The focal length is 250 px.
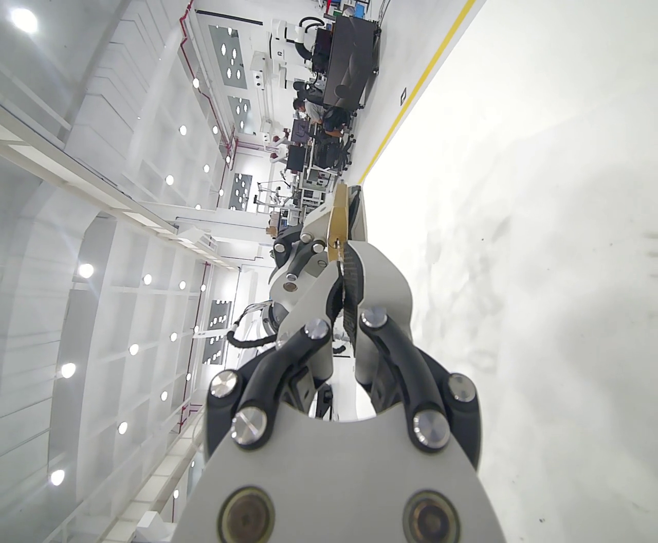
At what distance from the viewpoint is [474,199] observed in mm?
275

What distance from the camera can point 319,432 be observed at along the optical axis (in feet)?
0.233

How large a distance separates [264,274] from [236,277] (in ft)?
2.750

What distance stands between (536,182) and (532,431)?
20.0 centimetres

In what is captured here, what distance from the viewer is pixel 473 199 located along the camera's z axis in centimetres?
27.5

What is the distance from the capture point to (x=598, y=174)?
15.2cm

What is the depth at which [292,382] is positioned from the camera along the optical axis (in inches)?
3.51

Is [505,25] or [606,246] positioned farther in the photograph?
[505,25]

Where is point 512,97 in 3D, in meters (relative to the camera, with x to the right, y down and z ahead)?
(0.174, -0.158, 0.230)

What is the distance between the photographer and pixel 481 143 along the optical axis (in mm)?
269

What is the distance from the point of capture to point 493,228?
244mm

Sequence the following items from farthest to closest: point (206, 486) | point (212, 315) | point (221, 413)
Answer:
point (212, 315) → point (221, 413) → point (206, 486)

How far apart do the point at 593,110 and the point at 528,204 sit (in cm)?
7.7

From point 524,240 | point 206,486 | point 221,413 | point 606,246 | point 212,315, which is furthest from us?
point 212,315

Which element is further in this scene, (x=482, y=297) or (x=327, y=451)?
(x=482, y=297)

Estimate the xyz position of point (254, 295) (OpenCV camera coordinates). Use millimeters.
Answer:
(-2253, 1017, 6968)

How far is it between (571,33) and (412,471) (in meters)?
0.309

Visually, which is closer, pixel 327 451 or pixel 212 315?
pixel 327 451

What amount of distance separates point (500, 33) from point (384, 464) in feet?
1.301

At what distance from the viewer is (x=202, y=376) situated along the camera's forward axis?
659.6cm

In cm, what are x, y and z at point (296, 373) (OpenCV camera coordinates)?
(-1.4, 4.3, 9.2)

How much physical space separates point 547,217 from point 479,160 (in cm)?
11.3

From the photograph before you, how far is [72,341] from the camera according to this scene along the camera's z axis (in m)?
3.621
